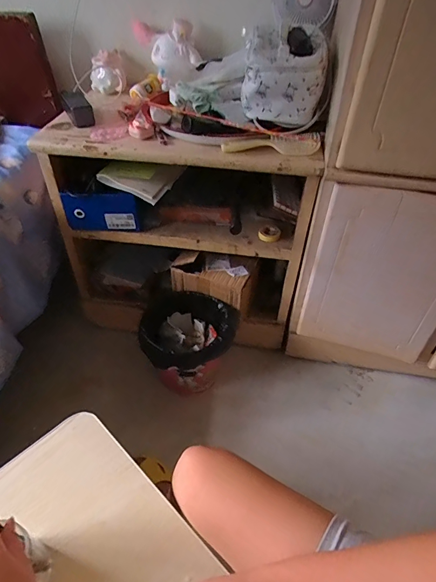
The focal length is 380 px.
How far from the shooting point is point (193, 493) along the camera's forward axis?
544 millimetres

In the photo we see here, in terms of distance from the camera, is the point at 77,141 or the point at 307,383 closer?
the point at 77,141

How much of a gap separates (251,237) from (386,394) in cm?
68.9

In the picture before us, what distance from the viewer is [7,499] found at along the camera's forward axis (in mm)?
557

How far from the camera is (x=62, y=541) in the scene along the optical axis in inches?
20.85

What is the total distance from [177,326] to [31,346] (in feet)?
1.353

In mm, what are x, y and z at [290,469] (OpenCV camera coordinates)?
(211, 520, 1092)

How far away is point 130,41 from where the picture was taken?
108.5 cm

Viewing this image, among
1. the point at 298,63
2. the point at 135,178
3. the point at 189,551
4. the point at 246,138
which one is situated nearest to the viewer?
the point at 189,551

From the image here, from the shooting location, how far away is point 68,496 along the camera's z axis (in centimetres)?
56.2

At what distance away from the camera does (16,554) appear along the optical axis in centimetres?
38.1

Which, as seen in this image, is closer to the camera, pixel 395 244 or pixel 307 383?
pixel 395 244

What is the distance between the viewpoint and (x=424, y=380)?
125.0 centimetres

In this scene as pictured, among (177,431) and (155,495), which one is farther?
(177,431)

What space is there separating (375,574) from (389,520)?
2.480 feet

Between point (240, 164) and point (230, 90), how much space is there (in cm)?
25.3

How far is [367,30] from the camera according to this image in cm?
56.3

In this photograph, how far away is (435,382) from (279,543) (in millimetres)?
1002

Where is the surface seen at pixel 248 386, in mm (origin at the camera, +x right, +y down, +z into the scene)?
(96, 301, 1187)

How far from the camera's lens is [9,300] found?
38.53 inches

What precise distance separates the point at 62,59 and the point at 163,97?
1.522 ft

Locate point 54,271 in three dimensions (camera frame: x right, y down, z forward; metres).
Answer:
(-0.490, -0.059, 1.124)

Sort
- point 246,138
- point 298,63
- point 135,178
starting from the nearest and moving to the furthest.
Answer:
point 298,63
point 246,138
point 135,178
